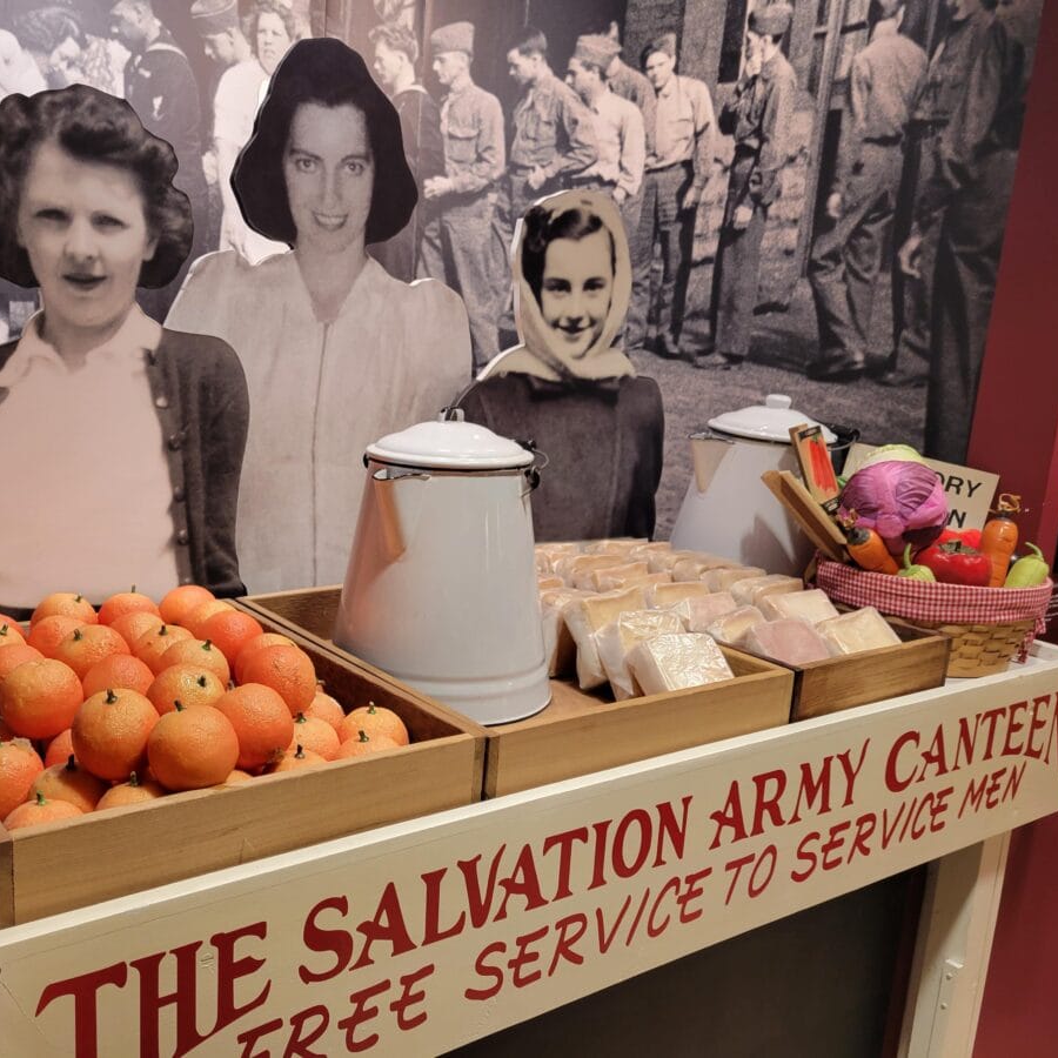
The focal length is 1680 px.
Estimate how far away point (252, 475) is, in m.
1.849
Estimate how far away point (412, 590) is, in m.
1.598
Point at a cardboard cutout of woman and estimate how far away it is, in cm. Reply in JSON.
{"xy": [322, 314], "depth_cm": 185.2}
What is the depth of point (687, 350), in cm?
225.7
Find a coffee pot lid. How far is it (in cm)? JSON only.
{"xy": [449, 448], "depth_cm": 158.4}
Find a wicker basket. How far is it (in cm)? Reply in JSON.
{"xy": [950, 611], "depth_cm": 187.4}
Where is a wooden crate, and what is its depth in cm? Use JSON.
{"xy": [589, 717], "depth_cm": 152.9}
